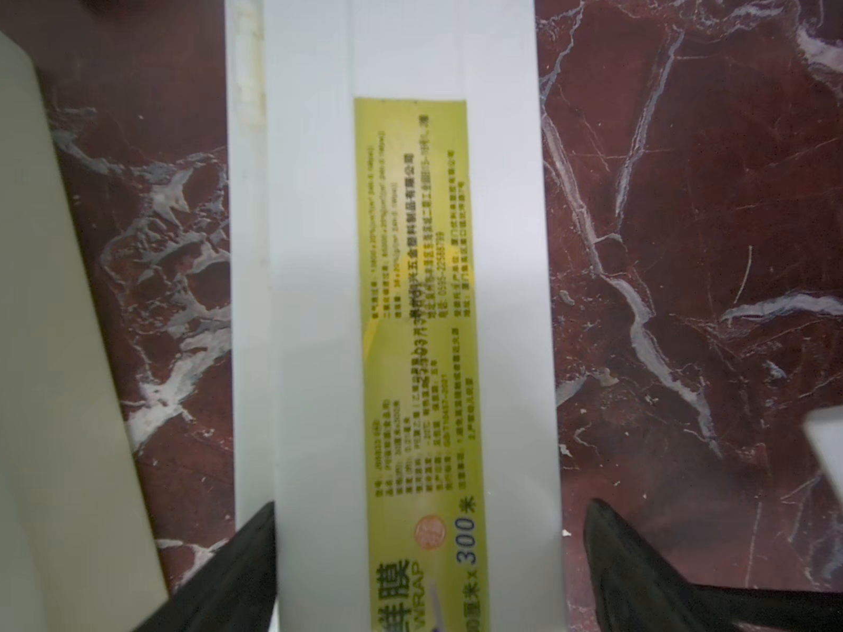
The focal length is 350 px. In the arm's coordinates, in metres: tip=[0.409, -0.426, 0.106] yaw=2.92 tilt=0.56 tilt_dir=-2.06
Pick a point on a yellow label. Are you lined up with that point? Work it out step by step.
Yellow label: pixel (415, 244)
Where the gripper would land: (434, 515)
Error right in the image: about -0.006 m
Error up in the image: about 0.067 m
Image right, in the arm's axes = (cos(yaw), sin(yaw)) = (cos(2.92), sin(2.92)) = (-0.976, 0.220)
Image up, in the arm's axes = (-sin(yaw), cos(yaw)) = (-0.220, -0.976)
Move = error right * image right + error up * image up = -0.006 * (-0.976, 0.220) + 0.067 * (-0.220, -0.976) = (-0.009, -0.067) m
New position = tip + move = (0.409, -0.426) + (-0.009, -0.067) = (0.400, -0.493) m
Distance to move = sqrt((-0.009)^2 + (-0.067)^2) = 0.068 m
Lined up (within 0.02 m)? 0.068 >= 0.02, so no
